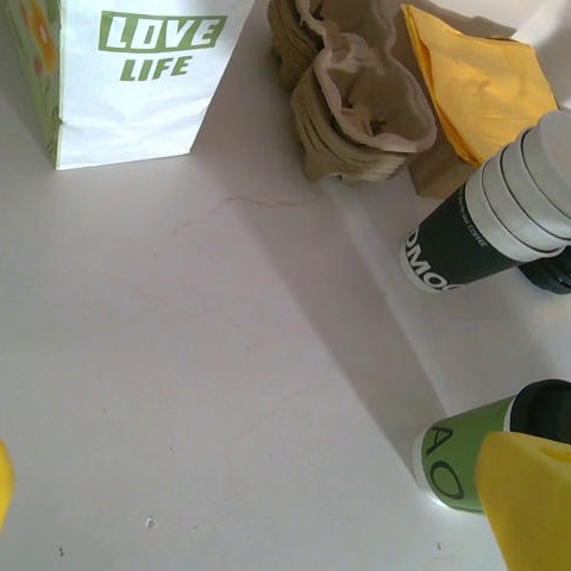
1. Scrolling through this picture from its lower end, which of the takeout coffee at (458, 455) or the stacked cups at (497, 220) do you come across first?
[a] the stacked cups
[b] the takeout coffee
b
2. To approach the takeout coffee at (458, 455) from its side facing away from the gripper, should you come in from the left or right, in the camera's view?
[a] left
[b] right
b
